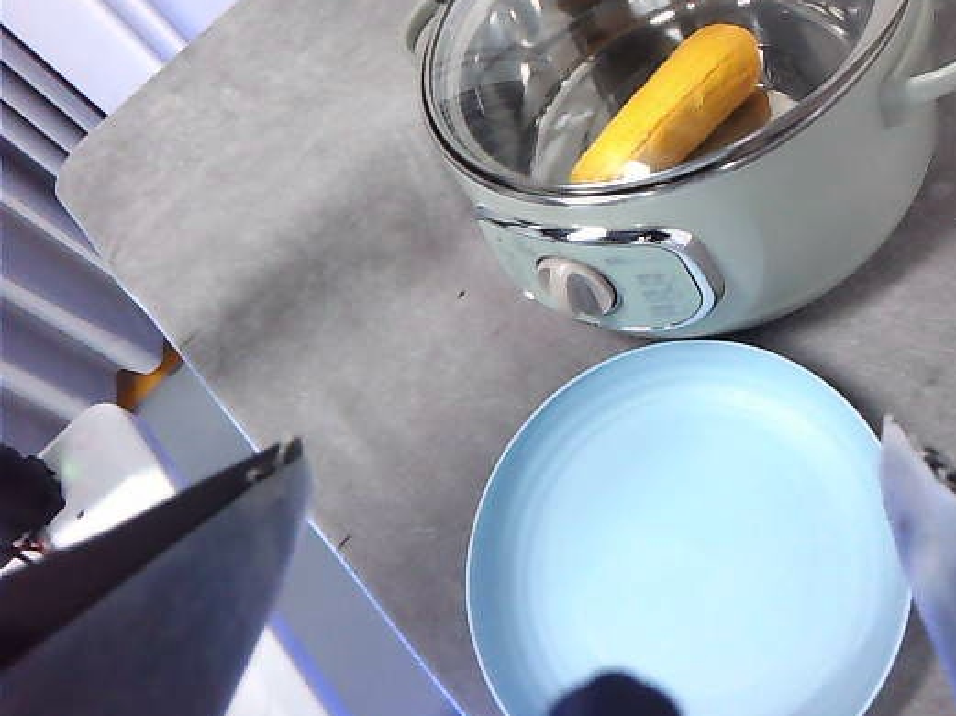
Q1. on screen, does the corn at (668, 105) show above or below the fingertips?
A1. Above

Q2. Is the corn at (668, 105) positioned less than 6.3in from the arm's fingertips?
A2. No

